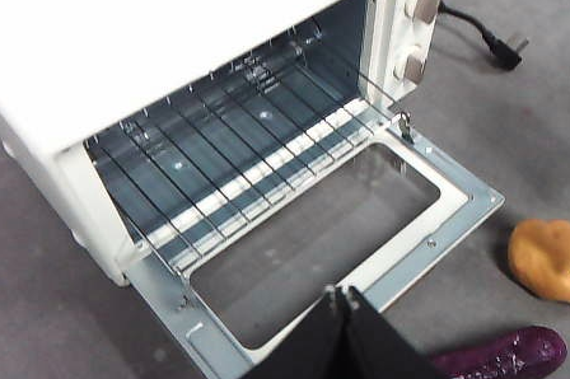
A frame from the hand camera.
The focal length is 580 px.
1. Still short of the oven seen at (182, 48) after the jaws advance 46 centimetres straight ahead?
Nope.
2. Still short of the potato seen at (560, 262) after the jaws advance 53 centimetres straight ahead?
Nope.
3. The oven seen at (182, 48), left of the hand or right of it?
For the oven seen at (182, 48), it's left.
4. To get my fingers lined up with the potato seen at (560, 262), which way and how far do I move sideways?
My estimate is 17.7 centimetres right.
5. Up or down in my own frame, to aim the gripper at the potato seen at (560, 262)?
Go down.
